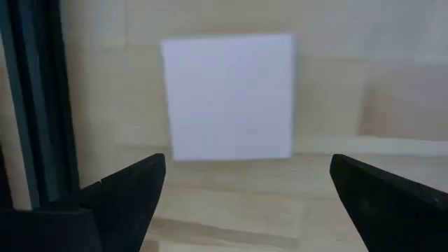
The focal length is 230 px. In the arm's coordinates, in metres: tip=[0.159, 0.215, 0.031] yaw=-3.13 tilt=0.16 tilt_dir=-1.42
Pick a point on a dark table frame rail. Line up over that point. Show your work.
Dark table frame rail: at (31, 105)
Where the gripper would land: (242, 143)
Error right in the picture ≈ -0.136 m
Error up in the picture ≈ 0.028 m
Picture right, in the arm's axes = (cos(yaw), sin(yaw)) = (cos(-3.13), sin(-3.13)) = (-1.000, -0.012)
Picture up, in the arm's axes = (-sin(yaw), cos(yaw)) = (0.012, -1.000)
Move = error right * picture right + error up * picture up = -0.136 * (-1.000, -0.012) + 0.028 * (0.012, -1.000) = (0.136, -0.026) m
Target = tip + move = (0.159, 0.215) + (0.136, -0.026) = (0.295, 0.189) m
Length of the move = sqrt(0.136^2 + (-0.026)^2) = 0.138 m
Lined up before moving (within 0.02 m)? 0.138 >= 0.02, so no
